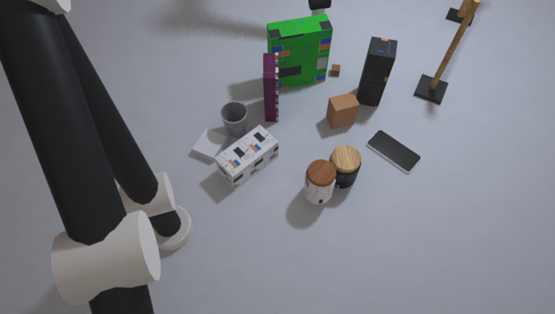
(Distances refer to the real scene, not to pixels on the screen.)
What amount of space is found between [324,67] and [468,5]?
1.849 feet

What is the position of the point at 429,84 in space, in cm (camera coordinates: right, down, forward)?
(46.4, -22.1, 118.1)

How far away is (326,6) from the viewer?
116.1 centimetres

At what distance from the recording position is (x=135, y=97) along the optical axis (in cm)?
117.8

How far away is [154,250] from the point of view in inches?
17.99

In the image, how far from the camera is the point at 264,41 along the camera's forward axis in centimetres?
129.7

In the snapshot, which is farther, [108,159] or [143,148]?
[143,148]

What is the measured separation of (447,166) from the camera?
1.055m

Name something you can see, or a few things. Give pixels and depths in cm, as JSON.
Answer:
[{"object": "cup", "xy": [234, 115], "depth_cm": 109.8}, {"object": "box", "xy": [209, 144], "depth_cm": 106.5}, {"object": "jar", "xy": [345, 165], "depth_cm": 94.1}]

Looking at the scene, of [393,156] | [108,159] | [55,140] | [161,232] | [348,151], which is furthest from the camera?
[393,156]

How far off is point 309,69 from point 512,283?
29.68 inches

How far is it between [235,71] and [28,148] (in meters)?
0.635

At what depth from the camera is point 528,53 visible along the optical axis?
1.266 meters

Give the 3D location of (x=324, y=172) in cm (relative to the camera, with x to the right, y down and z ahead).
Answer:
(11.2, 3.6, 91.7)

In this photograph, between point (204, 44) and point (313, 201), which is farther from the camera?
point (204, 44)

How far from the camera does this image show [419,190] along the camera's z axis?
3.344 ft

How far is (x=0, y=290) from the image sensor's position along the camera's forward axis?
89.5 cm

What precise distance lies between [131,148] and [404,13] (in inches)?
43.97
